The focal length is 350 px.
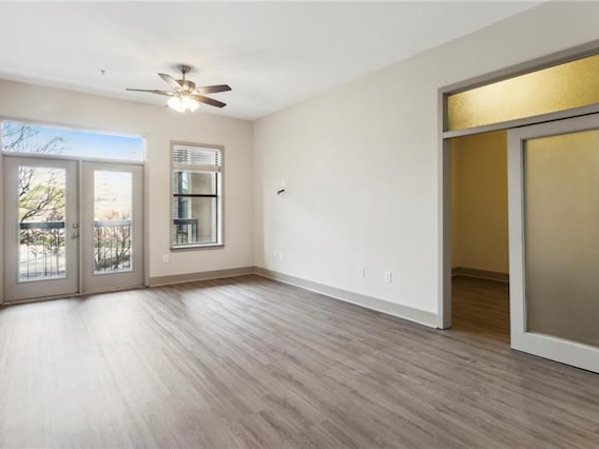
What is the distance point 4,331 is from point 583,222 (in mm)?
5780

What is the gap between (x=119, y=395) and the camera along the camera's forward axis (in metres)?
2.50

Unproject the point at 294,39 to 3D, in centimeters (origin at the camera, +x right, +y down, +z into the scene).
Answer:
(-5, -200, 382)

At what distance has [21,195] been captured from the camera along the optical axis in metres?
5.11

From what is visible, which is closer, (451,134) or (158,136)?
(451,134)

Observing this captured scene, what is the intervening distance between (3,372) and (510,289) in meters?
4.53

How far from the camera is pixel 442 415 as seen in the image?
2.27 metres

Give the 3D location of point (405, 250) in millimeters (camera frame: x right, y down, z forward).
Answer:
(1287, 313, 4301)

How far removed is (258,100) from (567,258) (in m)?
4.79

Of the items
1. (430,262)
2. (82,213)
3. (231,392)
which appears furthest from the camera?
(82,213)

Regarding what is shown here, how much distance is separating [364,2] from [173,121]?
14.0ft

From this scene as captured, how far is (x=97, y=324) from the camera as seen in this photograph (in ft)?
13.4

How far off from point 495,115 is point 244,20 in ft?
8.72

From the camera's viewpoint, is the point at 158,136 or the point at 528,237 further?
the point at 158,136

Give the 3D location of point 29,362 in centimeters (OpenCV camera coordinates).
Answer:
(-235, 120, 306)

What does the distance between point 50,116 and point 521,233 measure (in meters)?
6.34

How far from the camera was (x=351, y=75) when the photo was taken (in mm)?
4848

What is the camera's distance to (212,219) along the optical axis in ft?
23.0

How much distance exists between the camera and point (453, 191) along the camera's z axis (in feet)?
24.0

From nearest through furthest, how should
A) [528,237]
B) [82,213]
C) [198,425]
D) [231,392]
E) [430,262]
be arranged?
[198,425] < [231,392] < [528,237] < [430,262] < [82,213]

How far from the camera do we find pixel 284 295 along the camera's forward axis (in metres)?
5.45

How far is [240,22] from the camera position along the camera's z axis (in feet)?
11.4

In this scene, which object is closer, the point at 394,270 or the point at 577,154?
the point at 577,154
